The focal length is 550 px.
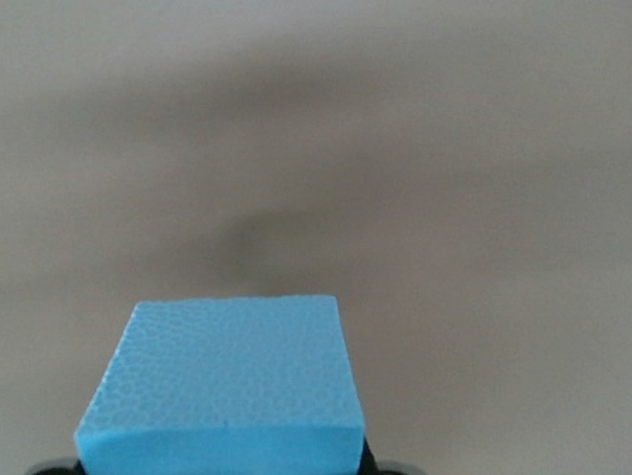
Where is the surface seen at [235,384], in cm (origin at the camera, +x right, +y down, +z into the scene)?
(-1.8, 3.2, 11.9)

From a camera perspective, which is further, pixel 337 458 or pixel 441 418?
pixel 441 418

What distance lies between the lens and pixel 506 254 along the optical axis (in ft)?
1.012

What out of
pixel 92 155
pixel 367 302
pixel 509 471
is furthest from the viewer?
pixel 509 471

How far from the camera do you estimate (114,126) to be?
0.846 ft

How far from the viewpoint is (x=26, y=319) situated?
11.84 inches

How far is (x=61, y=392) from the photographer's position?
12.80 inches

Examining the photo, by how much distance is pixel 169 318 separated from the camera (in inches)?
5.90

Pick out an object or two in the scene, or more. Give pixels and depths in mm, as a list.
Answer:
- block (221, 423): 106 mm

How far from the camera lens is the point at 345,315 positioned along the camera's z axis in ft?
1.040

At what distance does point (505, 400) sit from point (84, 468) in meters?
0.302

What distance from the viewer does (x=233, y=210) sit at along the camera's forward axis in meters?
0.283

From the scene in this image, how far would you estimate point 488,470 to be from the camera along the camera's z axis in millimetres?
382

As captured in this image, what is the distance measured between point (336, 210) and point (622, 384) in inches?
8.63

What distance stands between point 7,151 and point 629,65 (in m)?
0.303

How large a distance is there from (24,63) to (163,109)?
6.7 cm

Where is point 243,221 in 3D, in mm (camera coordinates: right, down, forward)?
(-39, -8, 286)

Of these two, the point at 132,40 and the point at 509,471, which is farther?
the point at 509,471
